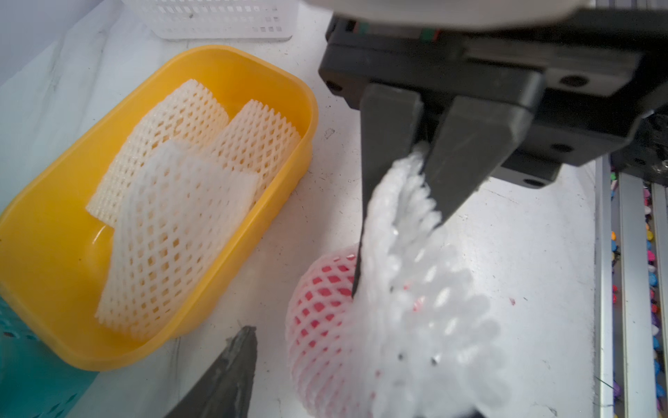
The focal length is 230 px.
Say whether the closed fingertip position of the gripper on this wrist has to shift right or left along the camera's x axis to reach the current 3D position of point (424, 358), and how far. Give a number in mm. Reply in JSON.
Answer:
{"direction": "right", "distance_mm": 25}

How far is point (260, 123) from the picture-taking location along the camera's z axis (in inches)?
8.49

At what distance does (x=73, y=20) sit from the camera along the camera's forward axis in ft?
1.201

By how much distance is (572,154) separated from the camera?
0.087m

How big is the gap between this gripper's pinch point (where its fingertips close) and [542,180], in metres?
0.108

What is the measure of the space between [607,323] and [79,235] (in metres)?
0.465

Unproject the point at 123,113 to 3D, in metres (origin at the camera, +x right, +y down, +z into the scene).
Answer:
(-0.182, -0.077, 0.208)

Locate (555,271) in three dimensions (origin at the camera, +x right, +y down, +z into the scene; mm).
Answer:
(206, 56, 213)

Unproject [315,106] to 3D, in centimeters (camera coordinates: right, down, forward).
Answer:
(-1.1, -8.0, 20.1)

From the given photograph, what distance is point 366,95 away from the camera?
0.270ft

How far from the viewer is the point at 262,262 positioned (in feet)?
0.721

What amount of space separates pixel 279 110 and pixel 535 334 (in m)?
0.300

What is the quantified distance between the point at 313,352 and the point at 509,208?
0.778 feet

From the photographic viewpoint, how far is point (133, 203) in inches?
5.61

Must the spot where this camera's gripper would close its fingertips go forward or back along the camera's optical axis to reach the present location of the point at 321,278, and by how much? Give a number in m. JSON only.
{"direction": "forward", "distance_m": 0.025}

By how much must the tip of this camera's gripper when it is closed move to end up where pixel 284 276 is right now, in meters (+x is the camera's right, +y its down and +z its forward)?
(-0.041, 0.009, 0.120)

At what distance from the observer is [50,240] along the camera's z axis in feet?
0.625

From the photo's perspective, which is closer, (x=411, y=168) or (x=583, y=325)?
(x=411, y=168)

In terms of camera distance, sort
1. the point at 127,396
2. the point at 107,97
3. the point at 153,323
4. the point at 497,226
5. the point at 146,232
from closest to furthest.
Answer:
the point at 146,232 < the point at 153,323 < the point at 127,396 < the point at 497,226 < the point at 107,97

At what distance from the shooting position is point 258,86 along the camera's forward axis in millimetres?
242

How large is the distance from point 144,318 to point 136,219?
68mm

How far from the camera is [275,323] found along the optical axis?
0.659 ft

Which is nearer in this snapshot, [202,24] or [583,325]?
[583,325]

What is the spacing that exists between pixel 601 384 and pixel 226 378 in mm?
283

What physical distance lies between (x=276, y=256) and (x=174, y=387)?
0.400ft

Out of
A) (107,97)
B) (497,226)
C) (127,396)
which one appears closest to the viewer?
(127,396)

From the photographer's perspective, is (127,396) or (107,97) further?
(107,97)
